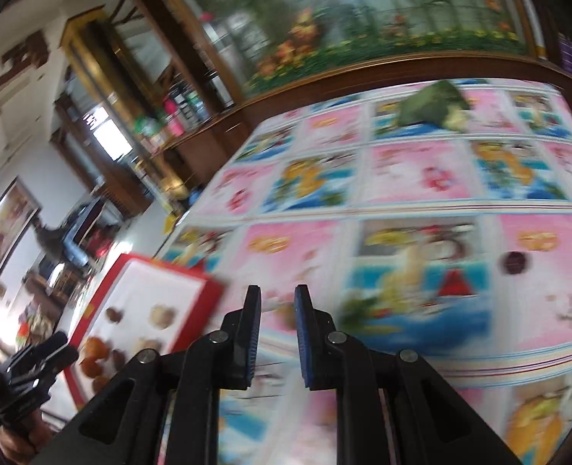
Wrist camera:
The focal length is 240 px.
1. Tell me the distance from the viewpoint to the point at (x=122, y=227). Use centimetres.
335 centimetres
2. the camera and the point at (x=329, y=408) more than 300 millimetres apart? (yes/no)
no
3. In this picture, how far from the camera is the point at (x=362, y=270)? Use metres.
0.19 metres
